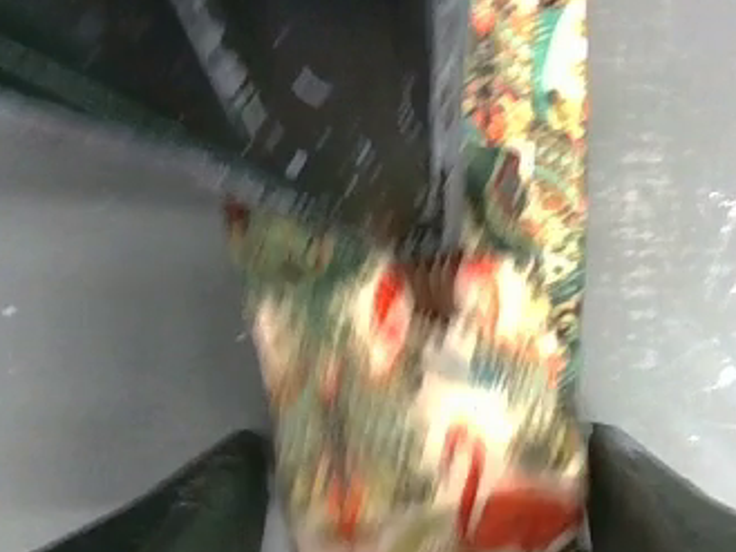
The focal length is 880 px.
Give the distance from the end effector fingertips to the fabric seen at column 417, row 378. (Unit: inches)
about 1.5 inches
